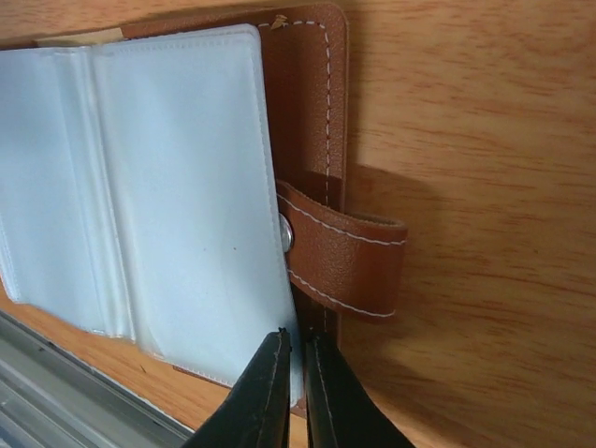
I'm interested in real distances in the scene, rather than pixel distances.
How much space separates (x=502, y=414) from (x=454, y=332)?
0.84 inches

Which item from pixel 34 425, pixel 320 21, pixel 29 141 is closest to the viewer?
pixel 320 21

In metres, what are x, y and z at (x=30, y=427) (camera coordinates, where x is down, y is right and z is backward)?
(0.117, -0.154, -0.210)

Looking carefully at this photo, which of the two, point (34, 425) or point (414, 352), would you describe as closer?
point (414, 352)

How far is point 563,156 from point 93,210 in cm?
11.9

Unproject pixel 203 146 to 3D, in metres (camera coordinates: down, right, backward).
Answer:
(-0.017, -0.021, -0.083)

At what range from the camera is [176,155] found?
0.288 ft

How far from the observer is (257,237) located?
0.09 metres

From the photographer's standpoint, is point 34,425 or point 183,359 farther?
point 34,425

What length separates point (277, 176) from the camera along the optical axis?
0.271 feet

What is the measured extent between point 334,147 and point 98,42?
79 mm

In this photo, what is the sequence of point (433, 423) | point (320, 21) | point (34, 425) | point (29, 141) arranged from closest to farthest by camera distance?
point (320, 21)
point (433, 423)
point (29, 141)
point (34, 425)

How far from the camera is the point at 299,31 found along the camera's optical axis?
2.79 inches

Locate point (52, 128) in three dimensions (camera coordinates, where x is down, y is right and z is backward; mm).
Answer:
(-28, -73, -107)

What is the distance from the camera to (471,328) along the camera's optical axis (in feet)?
0.26

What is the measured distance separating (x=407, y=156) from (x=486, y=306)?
3.5cm

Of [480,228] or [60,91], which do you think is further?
[60,91]

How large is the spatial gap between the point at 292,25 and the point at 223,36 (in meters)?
0.01

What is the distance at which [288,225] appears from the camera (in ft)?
0.26

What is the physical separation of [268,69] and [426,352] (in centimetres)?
7.2

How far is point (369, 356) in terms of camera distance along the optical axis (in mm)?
92

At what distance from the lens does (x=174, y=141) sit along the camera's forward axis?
0.09 metres

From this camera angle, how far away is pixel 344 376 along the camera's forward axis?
6.8 centimetres
